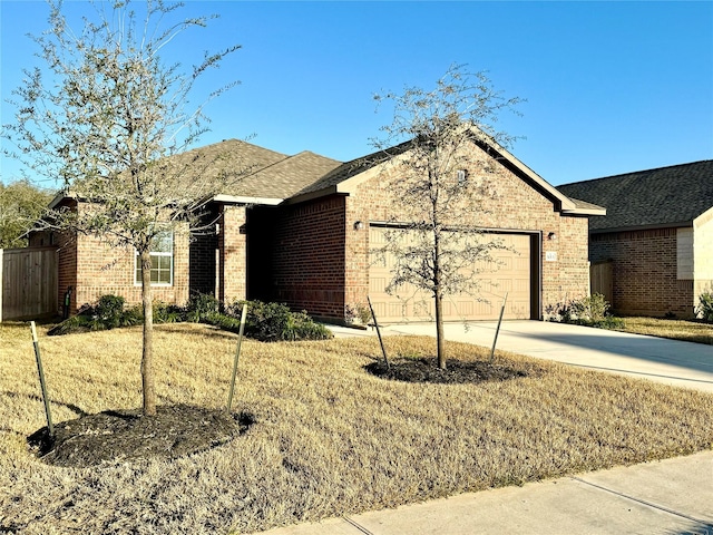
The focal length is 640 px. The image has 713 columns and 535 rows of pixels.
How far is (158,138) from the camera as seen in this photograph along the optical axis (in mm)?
5996

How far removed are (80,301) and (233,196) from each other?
175 inches

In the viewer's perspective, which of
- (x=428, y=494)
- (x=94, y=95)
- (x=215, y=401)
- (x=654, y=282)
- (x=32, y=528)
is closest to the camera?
(x=32, y=528)

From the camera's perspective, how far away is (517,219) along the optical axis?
17266 millimetres

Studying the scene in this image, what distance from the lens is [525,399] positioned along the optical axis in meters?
7.35

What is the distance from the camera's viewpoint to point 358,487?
4473 millimetres

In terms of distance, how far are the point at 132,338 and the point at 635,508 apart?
9894 millimetres

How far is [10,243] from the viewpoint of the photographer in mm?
27859

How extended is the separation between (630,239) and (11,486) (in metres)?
20.7

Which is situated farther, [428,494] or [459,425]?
[459,425]

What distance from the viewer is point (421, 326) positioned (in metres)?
15.4

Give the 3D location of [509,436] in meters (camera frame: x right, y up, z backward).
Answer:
(1.40, -1.55, -5.82)

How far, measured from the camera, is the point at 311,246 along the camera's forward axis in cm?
1614

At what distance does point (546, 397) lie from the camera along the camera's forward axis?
748 centimetres

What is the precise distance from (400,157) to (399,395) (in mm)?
4052

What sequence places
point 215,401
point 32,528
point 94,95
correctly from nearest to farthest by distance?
point 32,528, point 94,95, point 215,401

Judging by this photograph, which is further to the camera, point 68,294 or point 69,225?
point 68,294

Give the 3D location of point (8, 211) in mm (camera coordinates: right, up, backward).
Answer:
(-3607, 583, -6582)

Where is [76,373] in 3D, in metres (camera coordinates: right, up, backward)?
(-3.82, -1.45, -8.66)

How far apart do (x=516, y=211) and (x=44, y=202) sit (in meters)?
20.9

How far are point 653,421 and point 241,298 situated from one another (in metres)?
11.4

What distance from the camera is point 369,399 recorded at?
7.19 m
